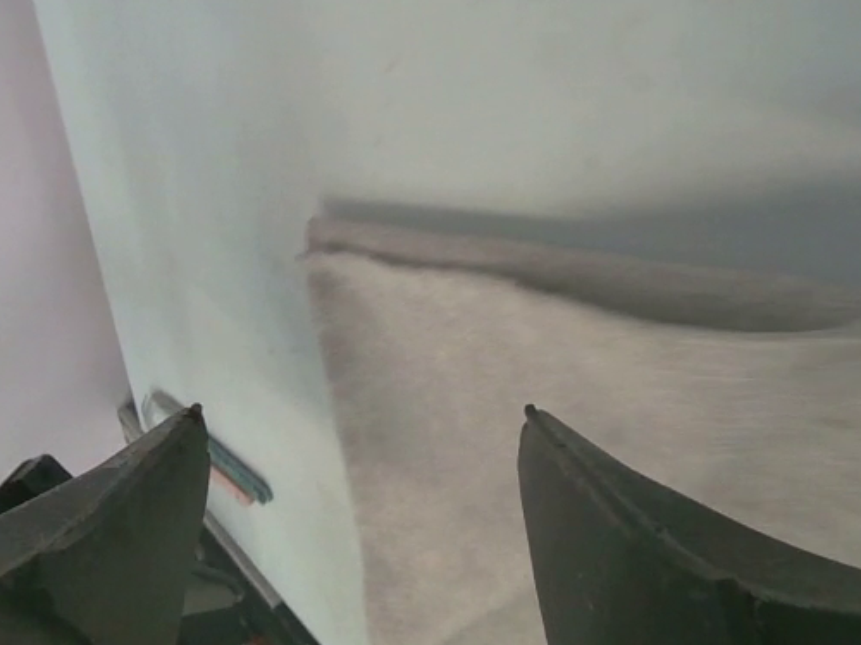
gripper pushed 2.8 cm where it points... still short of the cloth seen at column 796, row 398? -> No
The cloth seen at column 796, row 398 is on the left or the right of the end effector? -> Right
